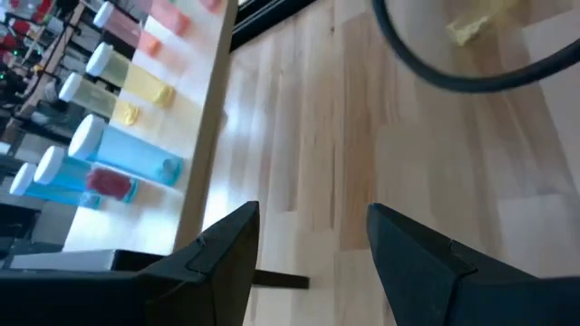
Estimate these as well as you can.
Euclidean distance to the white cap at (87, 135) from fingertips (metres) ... 0.135
